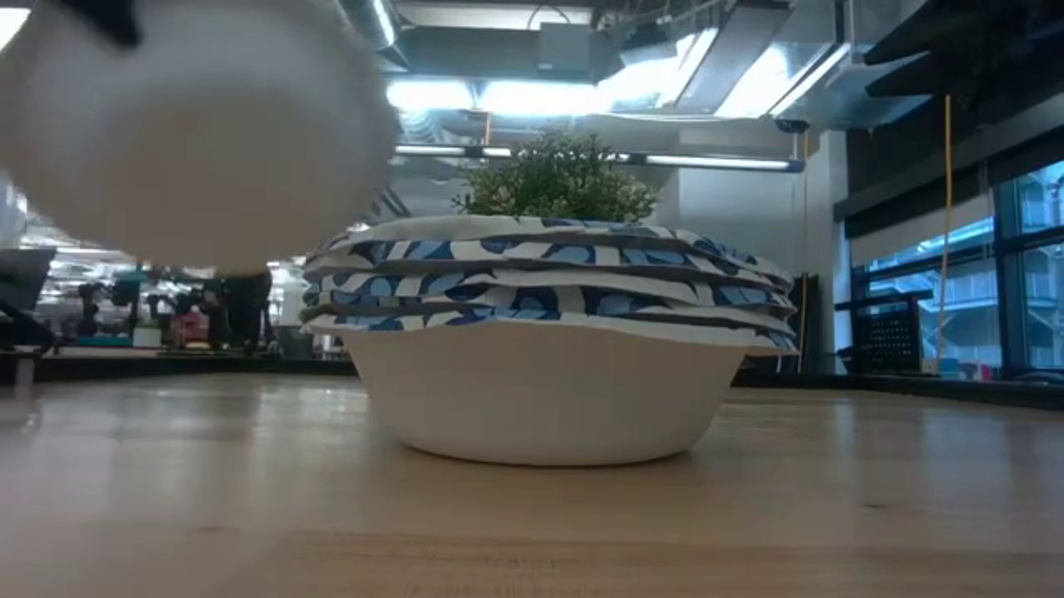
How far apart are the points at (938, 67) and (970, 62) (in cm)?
2.2
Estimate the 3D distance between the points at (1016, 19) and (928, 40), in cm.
6.0
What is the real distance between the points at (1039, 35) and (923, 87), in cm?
7.5
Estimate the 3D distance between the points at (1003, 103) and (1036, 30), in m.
0.070
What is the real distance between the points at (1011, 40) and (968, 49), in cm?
2.8
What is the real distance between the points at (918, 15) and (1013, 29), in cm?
7.2
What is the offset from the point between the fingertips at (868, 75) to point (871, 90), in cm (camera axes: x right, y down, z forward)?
1.0, 0.8, 1.2
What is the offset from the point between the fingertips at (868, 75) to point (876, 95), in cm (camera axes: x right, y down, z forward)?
1.3, 1.3, 1.0
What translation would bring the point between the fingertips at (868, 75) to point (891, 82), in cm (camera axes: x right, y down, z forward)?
2.4, 0.3, 0.6
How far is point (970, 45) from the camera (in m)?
0.452
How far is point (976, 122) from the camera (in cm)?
47.7
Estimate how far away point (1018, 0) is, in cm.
39.6
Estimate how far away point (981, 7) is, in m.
0.383
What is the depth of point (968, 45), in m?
0.453
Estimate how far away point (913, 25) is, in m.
0.424
